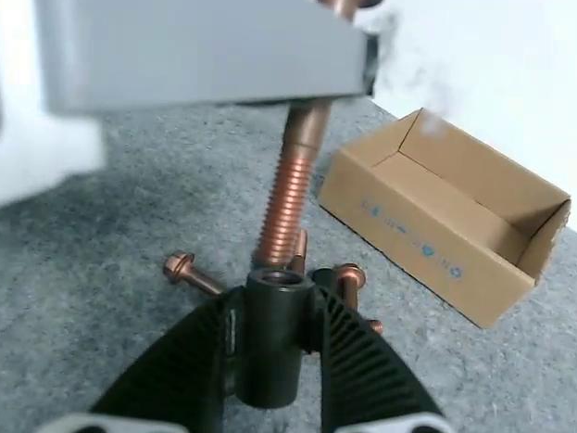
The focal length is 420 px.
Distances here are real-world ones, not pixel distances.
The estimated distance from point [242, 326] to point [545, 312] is 11 inches.
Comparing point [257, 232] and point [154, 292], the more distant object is point [257, 232].
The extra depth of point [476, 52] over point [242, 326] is 12 inches.
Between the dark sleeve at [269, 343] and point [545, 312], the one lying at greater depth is point [545, 312].
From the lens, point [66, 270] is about 9 inches away.
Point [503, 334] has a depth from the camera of 11 inches.
